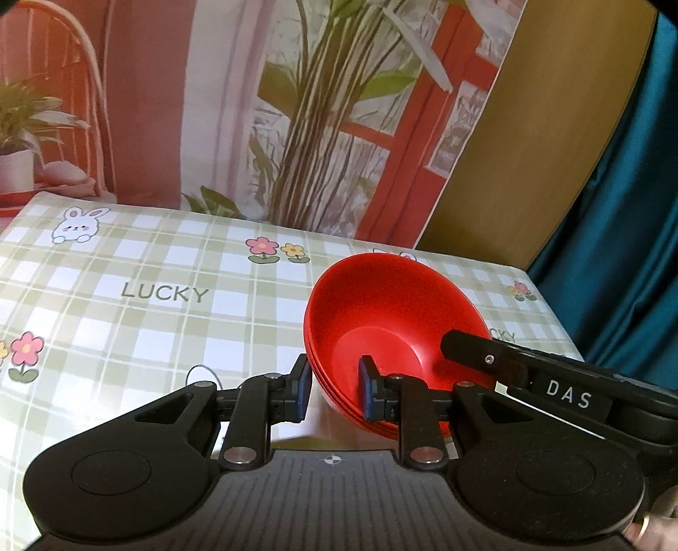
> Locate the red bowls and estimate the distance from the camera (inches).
(x=382, y=322), 8.4 in
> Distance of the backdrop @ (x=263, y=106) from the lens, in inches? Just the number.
13.0
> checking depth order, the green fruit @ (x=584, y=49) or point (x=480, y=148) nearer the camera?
Not in this picture.
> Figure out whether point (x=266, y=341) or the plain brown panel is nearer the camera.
point (x=266, y=341)
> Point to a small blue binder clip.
No small blue binder clip in this image.
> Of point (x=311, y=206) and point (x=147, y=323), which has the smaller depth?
point (x=147, y=323)
